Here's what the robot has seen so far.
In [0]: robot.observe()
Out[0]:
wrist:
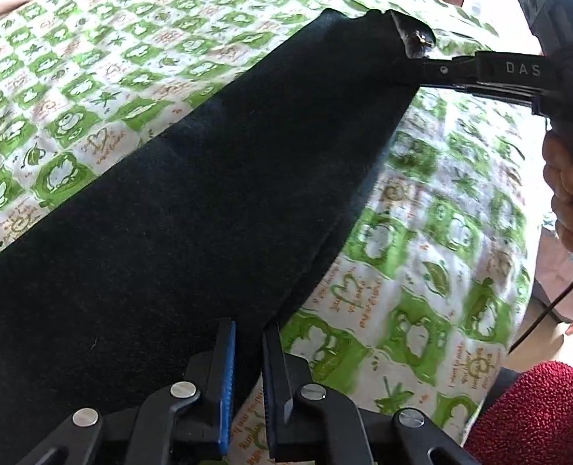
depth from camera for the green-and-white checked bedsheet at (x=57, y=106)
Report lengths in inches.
8.3
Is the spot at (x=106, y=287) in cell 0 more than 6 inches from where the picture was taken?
No
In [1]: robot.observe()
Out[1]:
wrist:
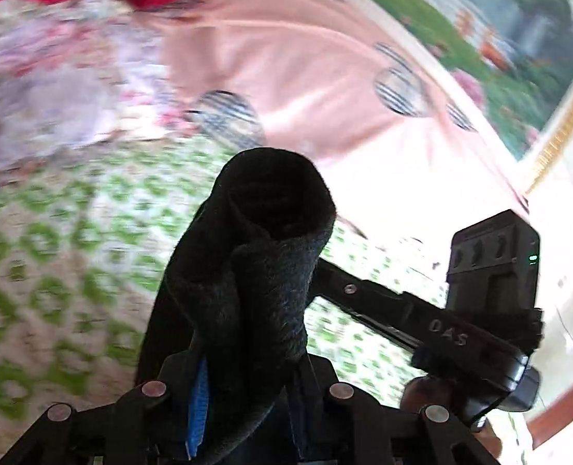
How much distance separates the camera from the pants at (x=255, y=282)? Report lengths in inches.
3.5
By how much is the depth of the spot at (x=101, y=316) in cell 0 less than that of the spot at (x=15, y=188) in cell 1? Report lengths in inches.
5.5
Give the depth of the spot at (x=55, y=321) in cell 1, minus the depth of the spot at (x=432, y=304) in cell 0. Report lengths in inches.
1.7
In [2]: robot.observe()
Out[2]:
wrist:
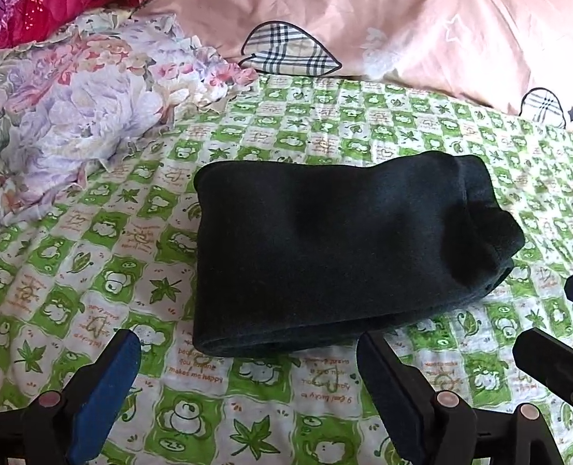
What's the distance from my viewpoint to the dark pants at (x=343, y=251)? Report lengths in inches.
7.4
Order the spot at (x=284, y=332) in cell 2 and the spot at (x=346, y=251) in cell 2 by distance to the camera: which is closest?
spot at (x=284, y=332) in cell 2
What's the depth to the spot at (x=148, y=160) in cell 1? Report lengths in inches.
17.7
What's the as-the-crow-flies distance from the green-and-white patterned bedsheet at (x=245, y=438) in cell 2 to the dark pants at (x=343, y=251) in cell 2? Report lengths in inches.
4.7
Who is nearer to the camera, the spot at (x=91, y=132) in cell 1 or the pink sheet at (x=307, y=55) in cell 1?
spot at (x=91, y=132) in cell 1
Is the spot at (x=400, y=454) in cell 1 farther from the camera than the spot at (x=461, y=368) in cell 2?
No
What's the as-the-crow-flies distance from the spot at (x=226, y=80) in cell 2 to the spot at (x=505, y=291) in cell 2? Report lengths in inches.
20.3
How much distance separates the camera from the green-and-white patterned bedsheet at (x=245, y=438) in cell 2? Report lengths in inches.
5.7
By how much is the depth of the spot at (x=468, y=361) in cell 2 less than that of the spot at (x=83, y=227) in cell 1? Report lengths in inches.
4.2
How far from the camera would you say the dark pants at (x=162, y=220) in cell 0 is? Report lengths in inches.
5.5
